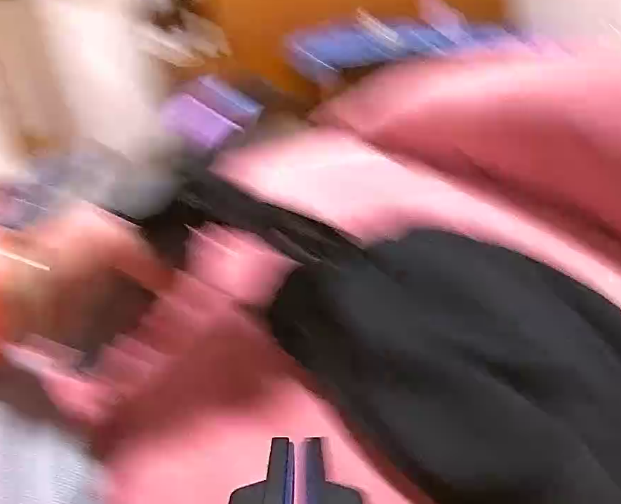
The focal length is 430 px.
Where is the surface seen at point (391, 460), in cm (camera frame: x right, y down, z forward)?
(4.6, 11.4, 21.8)

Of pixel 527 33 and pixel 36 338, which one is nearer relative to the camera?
pixel 36 338

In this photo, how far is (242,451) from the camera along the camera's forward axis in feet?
0.797

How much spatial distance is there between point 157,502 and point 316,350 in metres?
0.142

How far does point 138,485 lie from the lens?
0.227 meters

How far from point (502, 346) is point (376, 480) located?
0.102 metres

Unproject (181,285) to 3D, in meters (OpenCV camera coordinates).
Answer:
(-0.075, 0.018, 0.246)

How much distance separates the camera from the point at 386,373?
0.764 feet

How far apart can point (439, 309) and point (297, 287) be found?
0.100m

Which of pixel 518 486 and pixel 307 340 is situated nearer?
pixel 518 486

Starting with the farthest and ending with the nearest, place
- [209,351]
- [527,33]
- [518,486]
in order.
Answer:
1. [527,33]
2. [209,351]
3. [518,486]

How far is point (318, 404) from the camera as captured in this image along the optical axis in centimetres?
26.8

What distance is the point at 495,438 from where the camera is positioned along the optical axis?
0.595 ft

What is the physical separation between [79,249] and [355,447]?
188 millimetres

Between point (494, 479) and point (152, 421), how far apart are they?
0.738ft

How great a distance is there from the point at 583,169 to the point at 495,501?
29.2 centimetres

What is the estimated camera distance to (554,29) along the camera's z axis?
8.103 feet

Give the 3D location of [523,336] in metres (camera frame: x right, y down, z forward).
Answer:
(0.119, 0.043, 0.218)

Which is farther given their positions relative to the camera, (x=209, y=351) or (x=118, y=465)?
(x=209, y=351)

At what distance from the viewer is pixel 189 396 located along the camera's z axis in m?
0.291

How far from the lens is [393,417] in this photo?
216 mm

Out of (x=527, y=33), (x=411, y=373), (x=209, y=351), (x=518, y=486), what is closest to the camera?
(x=518, y=486)

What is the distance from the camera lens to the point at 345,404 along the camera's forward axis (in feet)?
0.830
